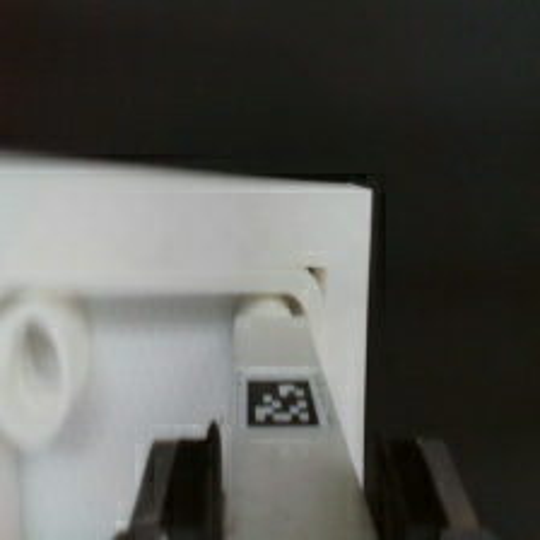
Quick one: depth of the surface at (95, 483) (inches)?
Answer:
7.8 in
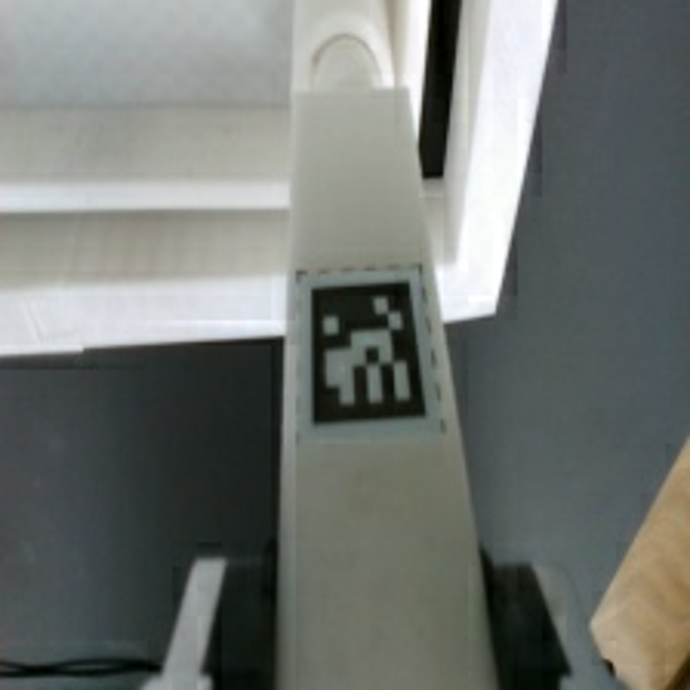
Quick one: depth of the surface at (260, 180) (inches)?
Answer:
6.8 in
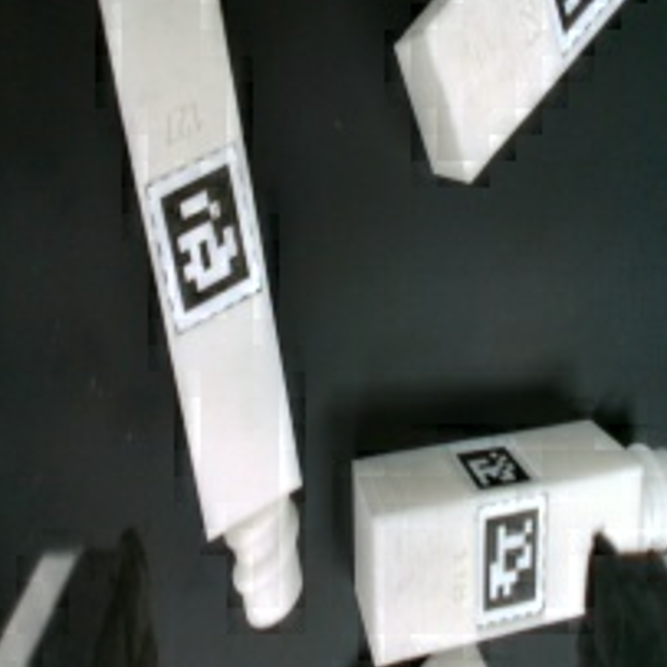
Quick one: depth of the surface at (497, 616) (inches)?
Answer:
7.3 in
